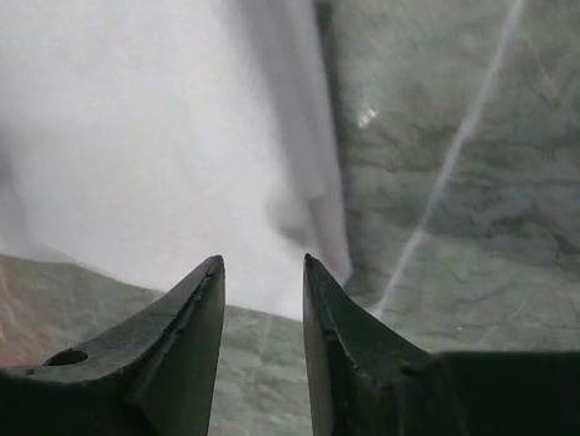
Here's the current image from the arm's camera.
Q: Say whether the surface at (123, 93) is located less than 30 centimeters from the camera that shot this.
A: yes
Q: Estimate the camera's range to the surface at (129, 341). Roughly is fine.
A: 8 centimeters
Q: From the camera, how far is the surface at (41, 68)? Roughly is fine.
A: 19 centimeters
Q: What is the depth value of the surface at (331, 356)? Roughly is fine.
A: 8 centimeters
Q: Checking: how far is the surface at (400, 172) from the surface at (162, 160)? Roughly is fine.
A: 9 centimeters
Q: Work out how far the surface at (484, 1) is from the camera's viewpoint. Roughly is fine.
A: 12 centimeters
